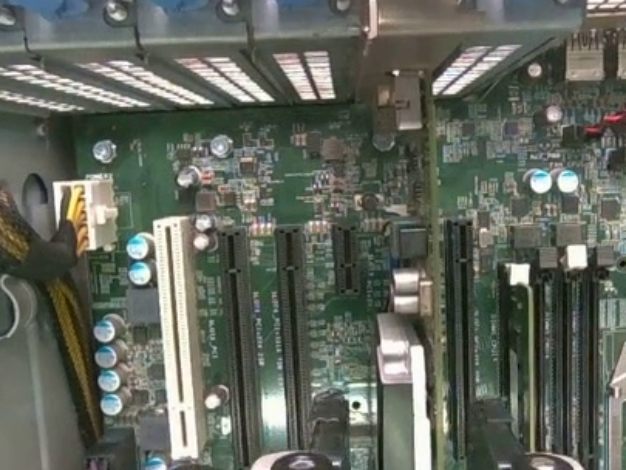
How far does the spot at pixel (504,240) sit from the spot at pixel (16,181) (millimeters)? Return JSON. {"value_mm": 166}
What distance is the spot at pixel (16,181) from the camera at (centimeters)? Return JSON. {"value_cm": 20.0}
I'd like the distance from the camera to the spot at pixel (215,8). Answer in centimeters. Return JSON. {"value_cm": 11.0}
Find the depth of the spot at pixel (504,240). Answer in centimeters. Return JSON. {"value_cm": 21.9}
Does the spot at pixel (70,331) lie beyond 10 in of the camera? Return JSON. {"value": false}
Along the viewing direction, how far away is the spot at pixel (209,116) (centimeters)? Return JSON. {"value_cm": 22.2}
